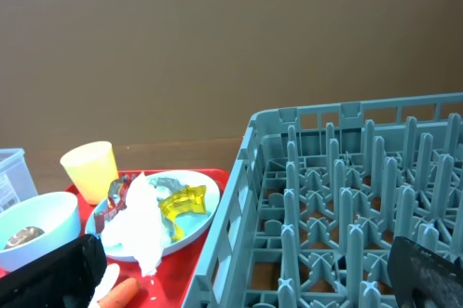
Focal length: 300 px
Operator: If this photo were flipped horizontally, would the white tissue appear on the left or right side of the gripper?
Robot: Right.
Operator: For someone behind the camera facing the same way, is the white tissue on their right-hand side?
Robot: No.
